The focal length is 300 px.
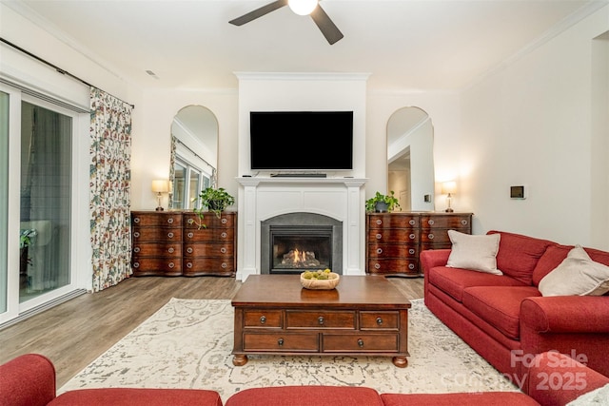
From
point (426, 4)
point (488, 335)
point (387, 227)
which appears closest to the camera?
point (488, 335)

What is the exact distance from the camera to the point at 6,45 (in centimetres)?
262

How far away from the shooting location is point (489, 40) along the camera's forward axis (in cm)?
332

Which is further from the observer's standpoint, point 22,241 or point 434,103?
point 434,103

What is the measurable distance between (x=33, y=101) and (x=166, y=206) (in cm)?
216

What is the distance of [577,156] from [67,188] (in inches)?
212

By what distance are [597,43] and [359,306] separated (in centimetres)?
315

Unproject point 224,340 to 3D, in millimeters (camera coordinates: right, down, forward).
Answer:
(-645, 1108, 2436)

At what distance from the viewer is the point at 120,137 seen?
4.12 metres

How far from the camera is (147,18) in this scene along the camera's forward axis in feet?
9.73

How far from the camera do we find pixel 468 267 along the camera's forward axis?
9.54ft

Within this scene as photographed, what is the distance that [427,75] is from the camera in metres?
4.26

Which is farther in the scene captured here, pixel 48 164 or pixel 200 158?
pixel 200 158

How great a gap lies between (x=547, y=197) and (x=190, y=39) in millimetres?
4143

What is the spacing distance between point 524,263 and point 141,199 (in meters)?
4.98

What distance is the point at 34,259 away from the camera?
10.3 ft

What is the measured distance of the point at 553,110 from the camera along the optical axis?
10.0 ft

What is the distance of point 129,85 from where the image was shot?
14.7 ft

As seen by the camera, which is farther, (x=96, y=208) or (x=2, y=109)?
(x=96, y=208)

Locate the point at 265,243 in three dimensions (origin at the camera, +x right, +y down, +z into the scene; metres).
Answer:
(-0.54, 0.57, 4.24)

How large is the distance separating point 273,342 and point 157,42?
3392 millimetres

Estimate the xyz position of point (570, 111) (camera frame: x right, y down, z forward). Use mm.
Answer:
(2518, -865, 2873)

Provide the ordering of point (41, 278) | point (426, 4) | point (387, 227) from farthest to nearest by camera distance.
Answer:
point (387, 227) > point (41, 278) > point (426, 4)
